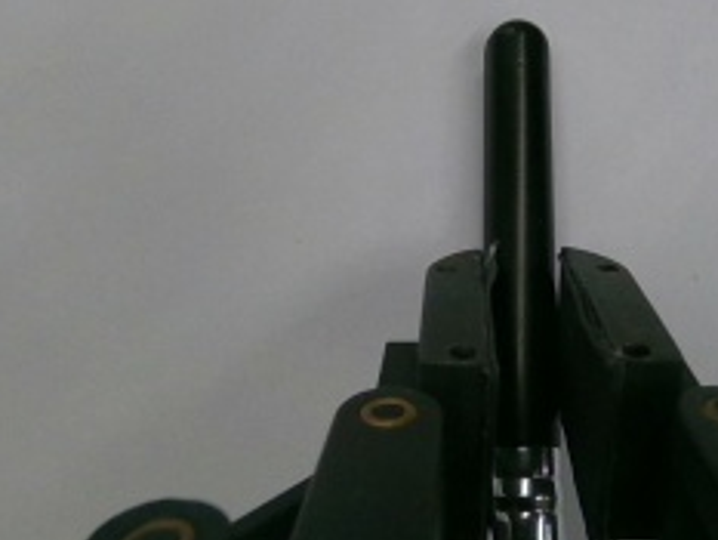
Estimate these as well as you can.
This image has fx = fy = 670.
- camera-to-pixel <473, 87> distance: 12.4 cm.
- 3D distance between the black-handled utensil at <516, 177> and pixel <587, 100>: 3.7 cm.
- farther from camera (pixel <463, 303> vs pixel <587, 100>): Pixel <587, 100>.
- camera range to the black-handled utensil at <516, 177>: 9.5 cm.
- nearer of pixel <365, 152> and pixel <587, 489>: Pixel <587, 489>.
